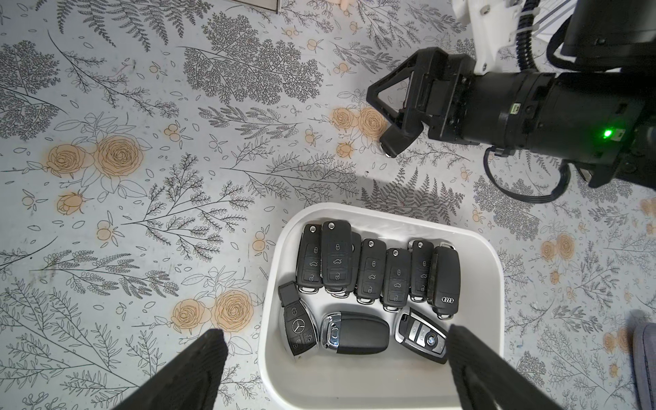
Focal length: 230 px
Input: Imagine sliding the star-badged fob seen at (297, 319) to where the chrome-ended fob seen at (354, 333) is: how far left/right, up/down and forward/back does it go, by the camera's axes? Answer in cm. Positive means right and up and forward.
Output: 6.0, -2.0, 1.3
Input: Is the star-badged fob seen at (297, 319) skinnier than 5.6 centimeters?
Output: Yep.
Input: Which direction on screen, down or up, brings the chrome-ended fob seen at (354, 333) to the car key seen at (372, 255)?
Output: up
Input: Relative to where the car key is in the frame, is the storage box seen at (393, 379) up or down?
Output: down
